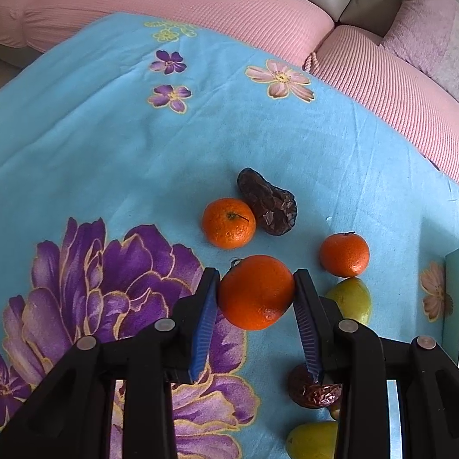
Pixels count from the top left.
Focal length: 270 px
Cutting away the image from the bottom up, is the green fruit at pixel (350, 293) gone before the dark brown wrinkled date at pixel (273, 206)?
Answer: yes
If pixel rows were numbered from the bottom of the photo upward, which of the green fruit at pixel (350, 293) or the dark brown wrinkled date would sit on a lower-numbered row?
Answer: the green fruit
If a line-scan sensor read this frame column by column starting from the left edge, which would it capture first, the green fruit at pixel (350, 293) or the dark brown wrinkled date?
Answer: the dark brown wrinkled date
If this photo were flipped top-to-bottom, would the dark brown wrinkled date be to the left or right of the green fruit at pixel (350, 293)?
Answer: left
